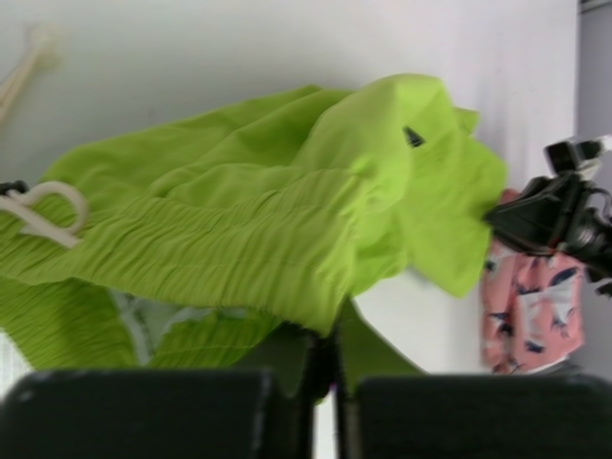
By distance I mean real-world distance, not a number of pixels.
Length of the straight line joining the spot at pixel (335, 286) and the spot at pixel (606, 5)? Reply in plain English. The distance is about 102.4 centimeters.
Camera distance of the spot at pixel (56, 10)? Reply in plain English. 29.5 centimeters, roughly.
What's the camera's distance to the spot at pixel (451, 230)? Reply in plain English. About 48.4 centimeters.
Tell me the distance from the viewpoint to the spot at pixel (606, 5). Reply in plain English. Roughly 83.2 centimeters.
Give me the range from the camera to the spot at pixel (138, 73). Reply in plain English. Maybe 32.7 centimeters.
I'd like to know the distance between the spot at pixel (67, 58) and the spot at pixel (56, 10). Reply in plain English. Straight line: 3.0 centimeters.
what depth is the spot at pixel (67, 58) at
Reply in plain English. I'd estimate 30.0 centimeters.
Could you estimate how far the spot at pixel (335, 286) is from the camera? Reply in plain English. Somewhere near 11.4 centimeters.
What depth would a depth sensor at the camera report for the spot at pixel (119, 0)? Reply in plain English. That's 31.8 centimeters.
